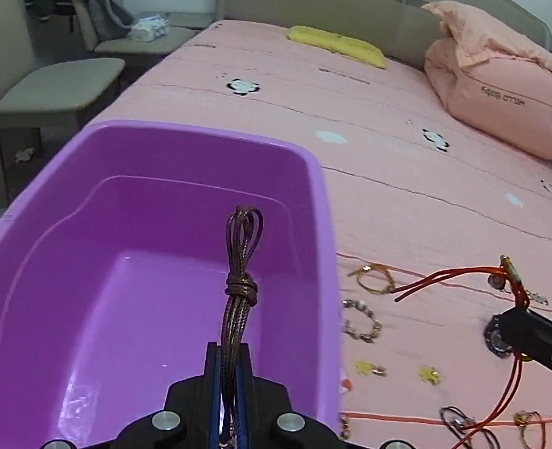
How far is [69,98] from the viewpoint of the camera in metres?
0.842

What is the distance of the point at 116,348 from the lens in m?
0.342

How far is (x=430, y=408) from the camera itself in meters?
0.363

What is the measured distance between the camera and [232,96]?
34.52 inches

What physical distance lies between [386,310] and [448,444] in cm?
20.8

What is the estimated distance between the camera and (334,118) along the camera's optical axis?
0.899m

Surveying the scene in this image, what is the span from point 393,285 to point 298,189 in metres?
0.250

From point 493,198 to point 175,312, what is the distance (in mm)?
850

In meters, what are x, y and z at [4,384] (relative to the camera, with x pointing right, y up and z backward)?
(-0.212, -0.122, -0.191)

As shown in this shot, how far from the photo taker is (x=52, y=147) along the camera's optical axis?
1.312 metres

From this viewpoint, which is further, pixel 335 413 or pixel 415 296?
pixel 415 296

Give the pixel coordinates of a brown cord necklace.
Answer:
(240, 276)

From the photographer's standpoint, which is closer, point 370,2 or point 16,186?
point 16,186

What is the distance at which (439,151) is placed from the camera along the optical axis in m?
0.919

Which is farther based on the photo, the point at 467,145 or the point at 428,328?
the point at 467,145

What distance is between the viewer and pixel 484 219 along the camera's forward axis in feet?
2.355

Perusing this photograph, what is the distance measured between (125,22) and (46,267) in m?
1.379

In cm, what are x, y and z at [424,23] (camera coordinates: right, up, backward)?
(80.3, 106.2, -148.7)
